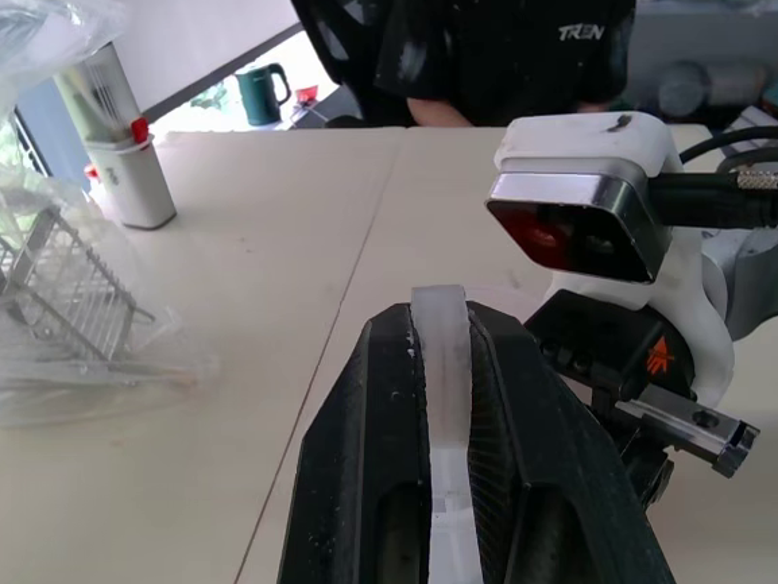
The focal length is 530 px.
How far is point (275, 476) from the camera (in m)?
0.33
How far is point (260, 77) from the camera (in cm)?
155.1
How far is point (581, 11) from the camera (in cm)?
85.6
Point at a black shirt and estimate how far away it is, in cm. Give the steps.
Location: (507, 42)
Edges: (384, 40), (627, 40)
Span in the image = 627 - 384 = 243 px
True span ≈ 41.5 cm
Depth = focal length × true span / span in the image = 530 × 41.5 / 243 = 90.5 cm
